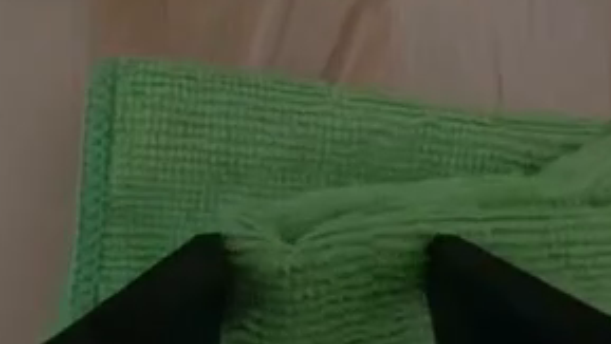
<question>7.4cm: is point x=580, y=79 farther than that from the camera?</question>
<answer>Yes.</answer>
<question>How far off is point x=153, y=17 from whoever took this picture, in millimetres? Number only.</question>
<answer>138</answer>
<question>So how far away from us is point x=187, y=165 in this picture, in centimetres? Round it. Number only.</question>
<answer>12</answer>
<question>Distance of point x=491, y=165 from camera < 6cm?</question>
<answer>No.</answer>
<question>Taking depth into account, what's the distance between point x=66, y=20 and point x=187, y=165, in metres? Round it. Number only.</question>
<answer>0.04</answer>
